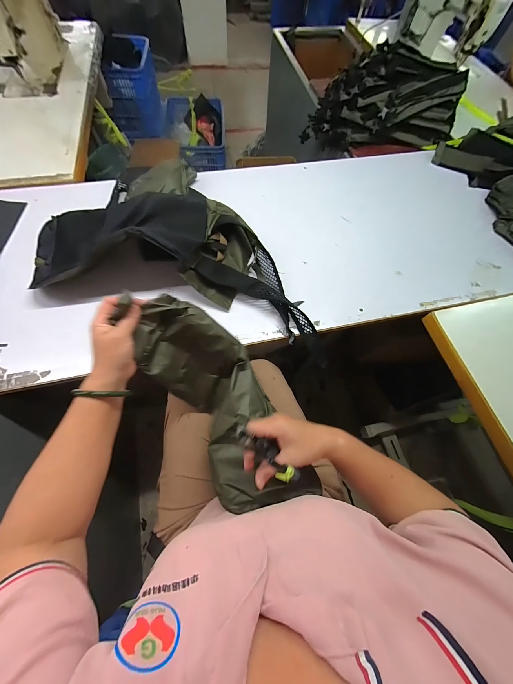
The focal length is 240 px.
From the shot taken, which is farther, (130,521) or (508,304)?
(130,521)

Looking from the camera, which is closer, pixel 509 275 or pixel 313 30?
pixel 509 275

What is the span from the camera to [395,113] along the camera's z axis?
30.88 inches

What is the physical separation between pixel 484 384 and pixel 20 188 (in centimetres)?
184.2

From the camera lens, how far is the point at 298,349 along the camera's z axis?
946 mm

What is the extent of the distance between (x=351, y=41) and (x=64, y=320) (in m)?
1.905

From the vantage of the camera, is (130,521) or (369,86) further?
(130,521)

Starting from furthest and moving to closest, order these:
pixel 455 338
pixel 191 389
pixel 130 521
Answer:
pixel 455 338, pixel 130 521, pixel 191 389

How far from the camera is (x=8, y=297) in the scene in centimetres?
55.4

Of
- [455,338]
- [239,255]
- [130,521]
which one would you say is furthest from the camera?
[455,338]

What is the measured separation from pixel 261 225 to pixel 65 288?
0.567 meters

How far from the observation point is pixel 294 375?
3.210ft

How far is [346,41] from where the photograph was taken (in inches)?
50.44

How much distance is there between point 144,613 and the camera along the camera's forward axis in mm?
195

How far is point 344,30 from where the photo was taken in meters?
1.267

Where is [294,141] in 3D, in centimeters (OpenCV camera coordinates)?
(19.0, -100.6, 121.0)

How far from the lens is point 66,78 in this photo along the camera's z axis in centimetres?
91.8

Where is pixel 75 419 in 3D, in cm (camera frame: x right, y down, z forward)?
(-23.2, 9.9, 30.9)

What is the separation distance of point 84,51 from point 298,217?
3.950ft

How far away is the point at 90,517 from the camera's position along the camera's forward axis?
11.78 inches

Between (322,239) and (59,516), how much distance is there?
79.4 centimetres

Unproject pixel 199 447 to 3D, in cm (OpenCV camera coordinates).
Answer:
(-11.5, 21.3, 48.8)

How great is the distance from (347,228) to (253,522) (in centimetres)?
74.3
